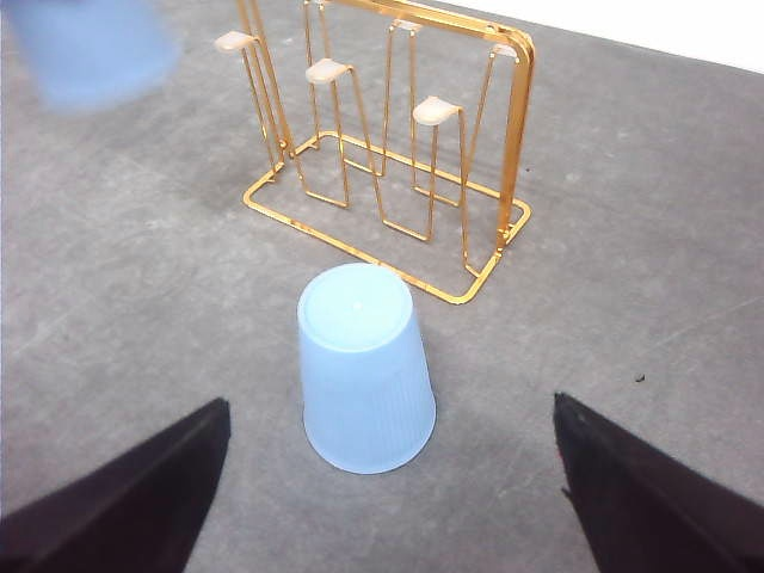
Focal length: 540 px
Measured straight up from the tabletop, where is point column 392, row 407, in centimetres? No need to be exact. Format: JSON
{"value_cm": 6}
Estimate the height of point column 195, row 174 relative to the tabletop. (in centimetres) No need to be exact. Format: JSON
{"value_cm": 0}
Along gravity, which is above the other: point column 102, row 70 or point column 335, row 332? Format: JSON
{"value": "point column 102, row 70"}
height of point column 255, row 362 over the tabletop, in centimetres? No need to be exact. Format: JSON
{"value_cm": 0}
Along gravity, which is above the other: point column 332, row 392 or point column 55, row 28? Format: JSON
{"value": "point column 55, row 28"}
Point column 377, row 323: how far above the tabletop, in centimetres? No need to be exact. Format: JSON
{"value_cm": 11}
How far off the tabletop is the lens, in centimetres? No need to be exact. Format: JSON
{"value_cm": 31}
